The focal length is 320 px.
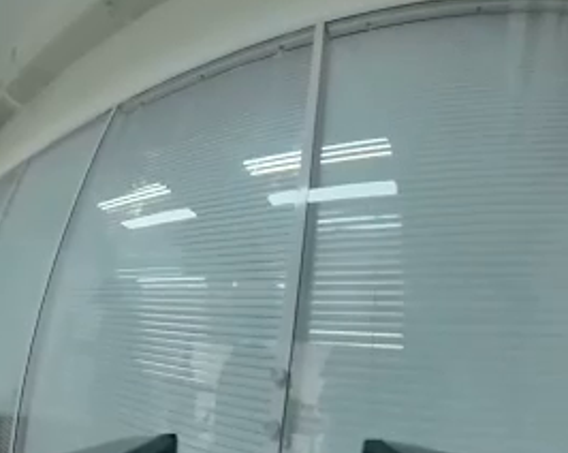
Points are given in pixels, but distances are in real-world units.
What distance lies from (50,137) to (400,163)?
91.42 inches

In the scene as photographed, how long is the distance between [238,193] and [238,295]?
0.307 metres

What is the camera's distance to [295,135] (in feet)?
3.063

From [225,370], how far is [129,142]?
1.127 m

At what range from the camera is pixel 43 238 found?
132.2 cm

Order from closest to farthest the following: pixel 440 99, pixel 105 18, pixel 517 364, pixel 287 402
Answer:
pixel 517 364, pixel 287 402, pixel 440 99, pixel 105 18

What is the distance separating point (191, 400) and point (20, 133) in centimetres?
332.0

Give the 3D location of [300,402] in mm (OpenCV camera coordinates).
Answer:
(35, 346, 575)

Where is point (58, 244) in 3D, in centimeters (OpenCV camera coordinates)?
(-96.4, 5.2, 120.8)

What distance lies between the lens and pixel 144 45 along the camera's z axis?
1.934 m

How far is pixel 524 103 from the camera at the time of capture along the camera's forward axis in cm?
70.6

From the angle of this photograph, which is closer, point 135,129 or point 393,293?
point 393,293

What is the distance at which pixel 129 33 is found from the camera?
226.4 cm

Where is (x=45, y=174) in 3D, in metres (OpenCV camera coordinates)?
(-1.422, -0.358, 1.682)

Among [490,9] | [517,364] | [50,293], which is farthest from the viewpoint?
[50,293]

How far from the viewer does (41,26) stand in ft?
7.247

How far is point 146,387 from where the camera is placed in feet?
2.373

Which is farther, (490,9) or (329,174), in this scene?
(490,9)

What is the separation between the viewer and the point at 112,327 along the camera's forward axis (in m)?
0.867

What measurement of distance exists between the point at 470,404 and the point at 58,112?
117.14 inches

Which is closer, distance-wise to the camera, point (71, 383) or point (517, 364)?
point (517, 364)

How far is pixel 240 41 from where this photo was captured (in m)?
1.367

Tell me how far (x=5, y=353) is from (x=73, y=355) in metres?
0.587
